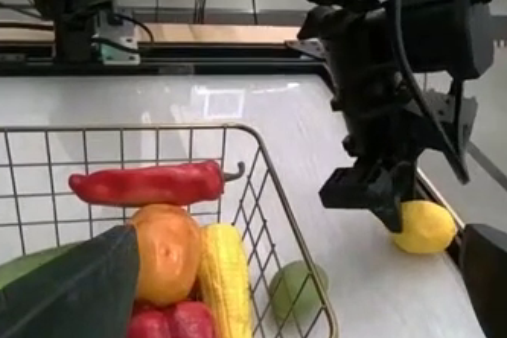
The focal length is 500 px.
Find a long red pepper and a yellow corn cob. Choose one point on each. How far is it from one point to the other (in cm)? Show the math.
Long red pepper: at (145, 181), depth ≈ 38.4 cm
Yellow corn cob: at (226, 290), depth ≈ 37.2 cm
Offset in the image plane ≈ 10.2 cm
Depth offset = 38.4 - 37.2 = 1.2 cm
Total distance = √(offset in the image plane² + depth offset²) = √(10.2² + 1.2²) = 10.3 cm
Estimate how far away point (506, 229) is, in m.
1.933
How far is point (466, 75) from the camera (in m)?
0.372
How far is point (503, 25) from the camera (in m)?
3.794
